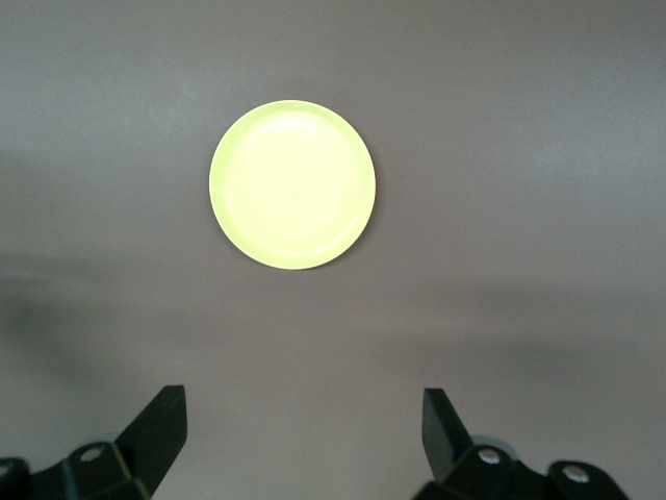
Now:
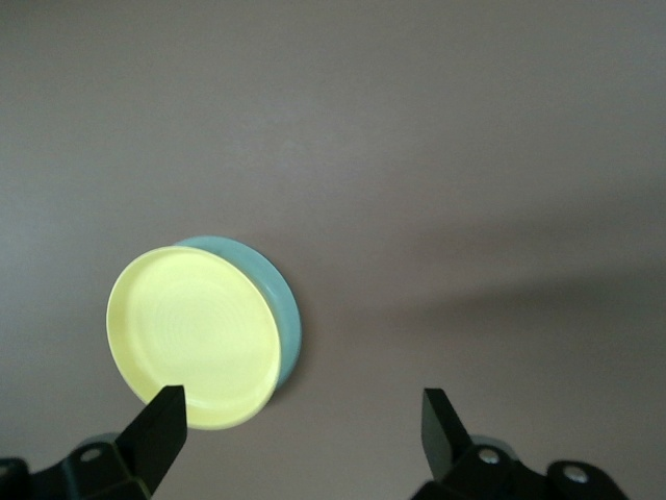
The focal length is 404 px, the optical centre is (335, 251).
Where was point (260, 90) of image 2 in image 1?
[32, 43]
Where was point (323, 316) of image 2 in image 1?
[43, 235]
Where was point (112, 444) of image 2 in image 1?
on the gripper
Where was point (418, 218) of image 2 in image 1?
[129, 180]
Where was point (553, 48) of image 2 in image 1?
[239, 92]
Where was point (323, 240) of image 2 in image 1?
[56, 176]
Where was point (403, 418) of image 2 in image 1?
[86, 329]
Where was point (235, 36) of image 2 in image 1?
out of view
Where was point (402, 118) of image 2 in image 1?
[133, 104]
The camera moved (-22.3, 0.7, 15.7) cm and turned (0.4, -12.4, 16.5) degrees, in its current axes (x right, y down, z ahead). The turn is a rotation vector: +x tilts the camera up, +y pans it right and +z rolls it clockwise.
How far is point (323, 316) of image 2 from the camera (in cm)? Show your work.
Same point in image 1: (43, 235)
Lens distortion: small
Without the rotation = (43, 235) rotated by (-0.4, 12.4, -16.5) degrees = (165, 302)
Disparity in x = 165 - 323 = -158 px
Pixels from centre = 165 - 335 = -170 px
Depth = (focal length × move right - pixels from centre × move ahead) / disparity = (404 × (-22.3) - (-170) × 15.7) / (-158) = (-9009.2 - (-2669)) / (-158) = -6340.2 / (-158) = 40.1 cm
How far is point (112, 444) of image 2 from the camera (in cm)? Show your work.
Same point in image 1: it moves with the camera, so can't triangulate
Estimated depth ≈ 11.2 cm
